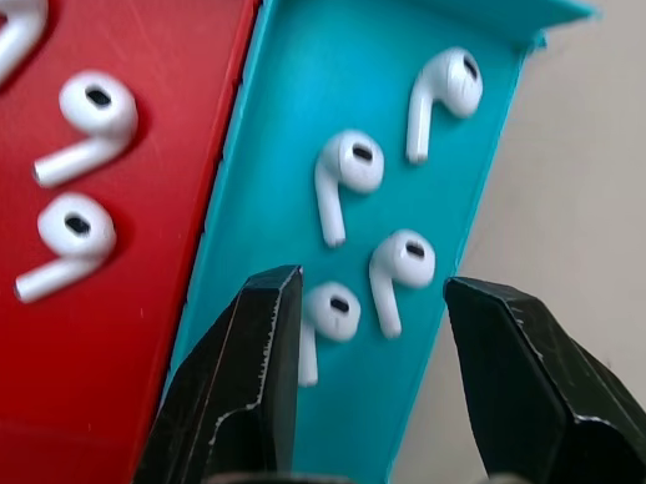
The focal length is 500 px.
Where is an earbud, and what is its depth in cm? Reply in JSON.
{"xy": [96, 102], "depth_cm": 11.6}
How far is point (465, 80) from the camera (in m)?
0.131
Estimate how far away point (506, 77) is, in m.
0.137
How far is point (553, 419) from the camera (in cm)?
6.4
